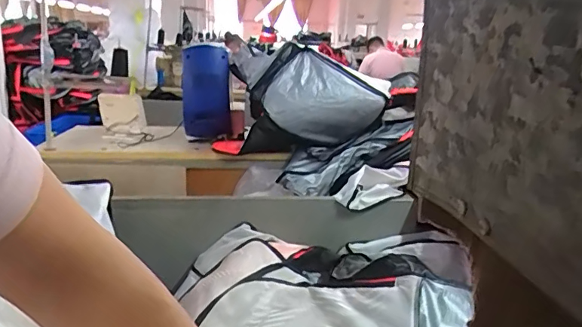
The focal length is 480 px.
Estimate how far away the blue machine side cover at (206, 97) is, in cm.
172.9
